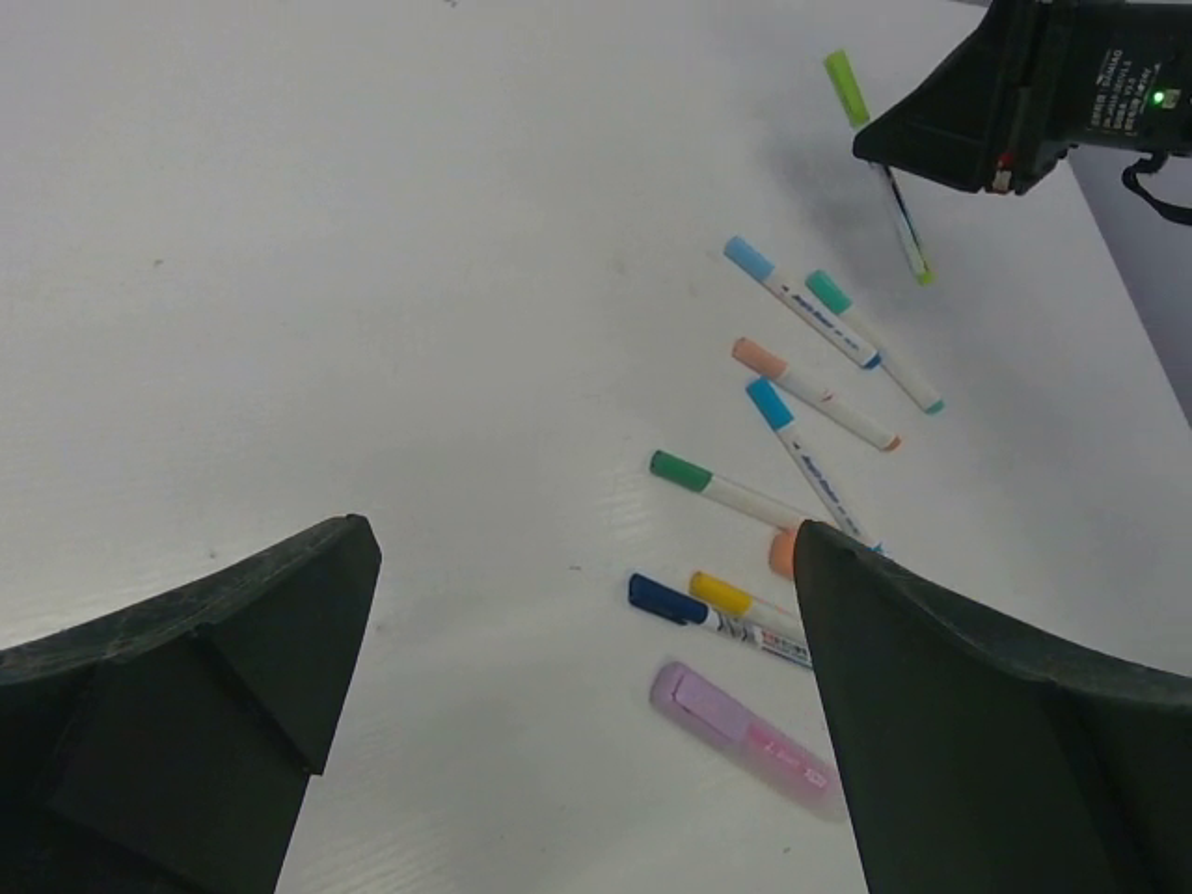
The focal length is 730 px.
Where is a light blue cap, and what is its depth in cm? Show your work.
Pixel: (768, 401)
Opposite edges: (755, 380), (785, 425)
Size in pixels = √((785 - 755)² + (425 - 380)²) = 54 px
Real size ≈ 3.0 cm
Distance from the camera = focal length · real size / size in pixels = 730 · 3.0 / 54 = 40.6 cm
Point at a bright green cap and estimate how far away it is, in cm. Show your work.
Pixel: (839, 66)
Opposite edges: (832, 53), (861, 125)
Size in pixels = √((861 - 832)² + (125 - 53)²) = 78 px
Real size ≈ 4.2 cm
Distance from the camera = focal length · real size / size in pixels = 730 · 4.2 / 78 = 39.3 cm
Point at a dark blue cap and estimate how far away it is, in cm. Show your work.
Pixel: (652, 596)
Opposite edges: (628, 586), (703, 620)
Size in pixels = √((703 - 628)² + (620 - 586)²) = 82 px
Real size ≈ 4.1 cm
Distance from the camera = focal length · real size / size in pixels = 730 · 4.1 / 82 = 36.5 cm
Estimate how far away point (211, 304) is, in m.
0.304
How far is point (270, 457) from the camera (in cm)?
29.7
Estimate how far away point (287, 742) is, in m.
0.111
